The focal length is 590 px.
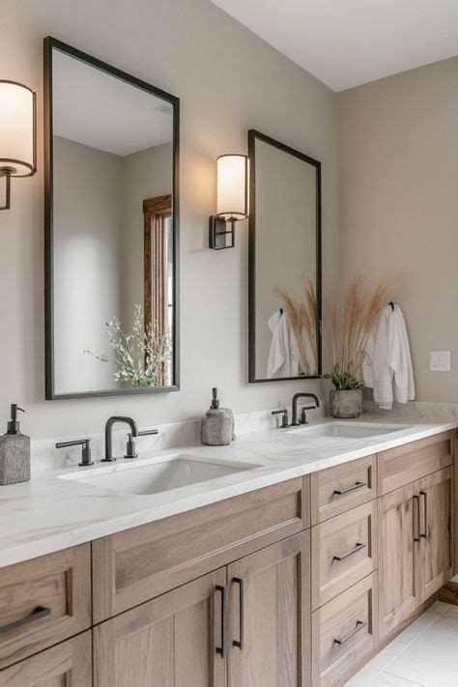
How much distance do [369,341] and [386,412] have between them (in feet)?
1.28

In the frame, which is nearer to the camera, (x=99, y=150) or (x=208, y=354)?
(x=99, y=150)

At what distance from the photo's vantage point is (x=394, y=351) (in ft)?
9.98

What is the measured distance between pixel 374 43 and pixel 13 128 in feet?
6.56

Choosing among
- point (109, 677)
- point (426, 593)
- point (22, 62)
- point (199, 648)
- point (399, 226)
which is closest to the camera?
point (109, 677)

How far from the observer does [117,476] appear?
6.05 feet

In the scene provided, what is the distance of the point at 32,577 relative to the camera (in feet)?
3.66

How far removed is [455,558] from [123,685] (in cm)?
214

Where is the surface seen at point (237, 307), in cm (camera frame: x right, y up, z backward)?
(4, 16, -260)

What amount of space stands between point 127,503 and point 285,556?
2.14 ft

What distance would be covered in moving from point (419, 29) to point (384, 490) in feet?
6.87

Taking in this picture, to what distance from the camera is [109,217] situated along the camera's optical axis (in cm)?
203

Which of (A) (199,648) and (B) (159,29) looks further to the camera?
(B) (159,29)

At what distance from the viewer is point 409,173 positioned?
3.13m

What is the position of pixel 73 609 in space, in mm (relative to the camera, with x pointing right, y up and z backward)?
(-309, -529, -1179)

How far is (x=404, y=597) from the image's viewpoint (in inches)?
98.5

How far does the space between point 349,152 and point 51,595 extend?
2883 millimetres

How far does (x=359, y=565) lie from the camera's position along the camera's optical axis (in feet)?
7.20

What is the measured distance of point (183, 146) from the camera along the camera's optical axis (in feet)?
7.65

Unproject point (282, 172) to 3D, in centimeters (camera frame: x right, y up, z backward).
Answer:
(26, 83, -288)

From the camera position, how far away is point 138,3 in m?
2.17

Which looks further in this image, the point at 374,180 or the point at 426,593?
the point at 374,180

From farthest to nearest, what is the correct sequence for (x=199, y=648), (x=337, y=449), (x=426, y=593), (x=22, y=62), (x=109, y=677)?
1. (x=426, y=593)
2. (x=337, y=449)
3. (x=22, y=62)
4. (x=199, y=648)
5. (x=109, y=677)
